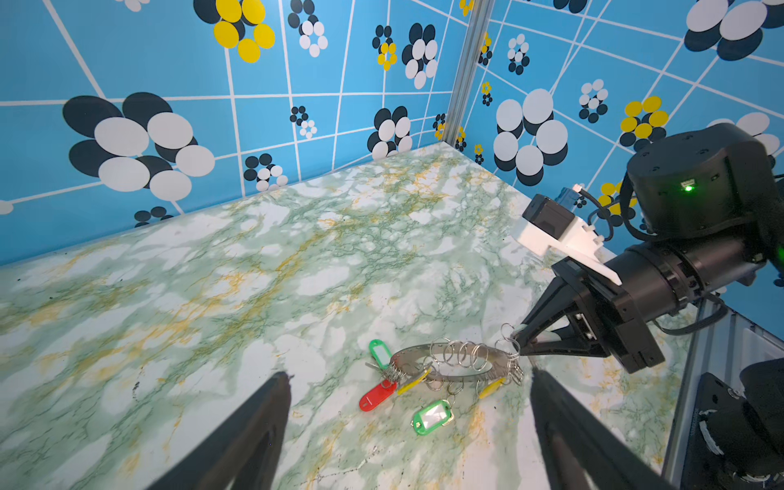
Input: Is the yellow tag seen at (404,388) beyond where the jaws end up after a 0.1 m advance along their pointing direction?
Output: yes
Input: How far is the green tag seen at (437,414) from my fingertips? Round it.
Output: 0.29 m in a straight line.
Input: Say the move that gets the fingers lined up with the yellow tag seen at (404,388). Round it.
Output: Go 0.00 m to the left and 0.21 m down.
